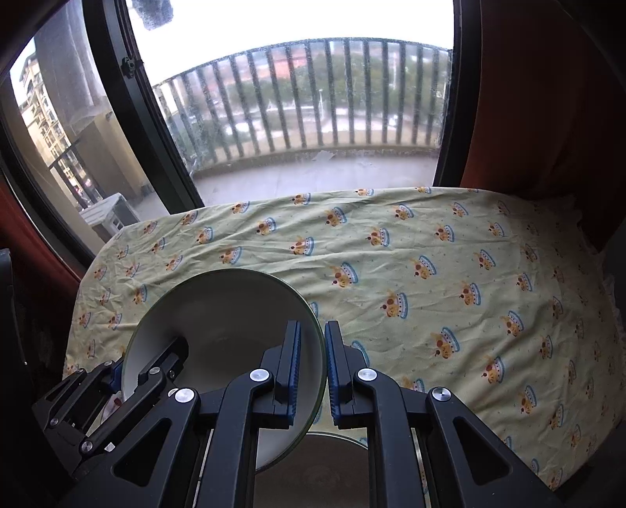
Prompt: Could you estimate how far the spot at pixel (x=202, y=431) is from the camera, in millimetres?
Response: 61 millimetres

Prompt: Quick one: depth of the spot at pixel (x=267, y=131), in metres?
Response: 0.53 metres

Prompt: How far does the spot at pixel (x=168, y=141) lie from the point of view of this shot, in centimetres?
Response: 49 centimetres

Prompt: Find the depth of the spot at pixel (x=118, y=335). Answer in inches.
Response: 12 inches

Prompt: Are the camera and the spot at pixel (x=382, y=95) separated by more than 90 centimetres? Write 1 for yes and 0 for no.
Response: 0

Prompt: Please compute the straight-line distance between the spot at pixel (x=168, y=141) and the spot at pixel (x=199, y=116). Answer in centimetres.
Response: 11 centimetres

